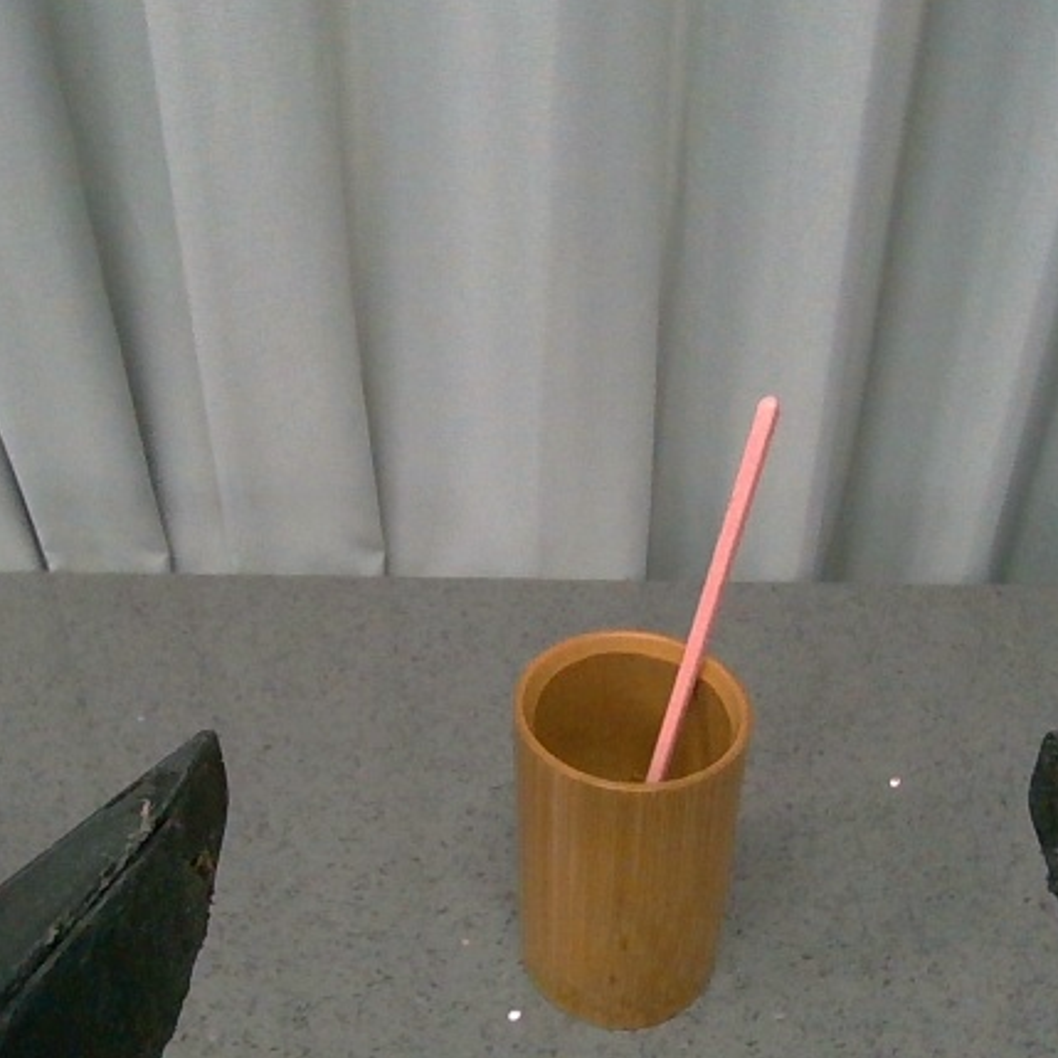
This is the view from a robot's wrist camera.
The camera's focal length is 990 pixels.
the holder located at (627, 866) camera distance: 33 cm
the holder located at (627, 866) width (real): 7 cm
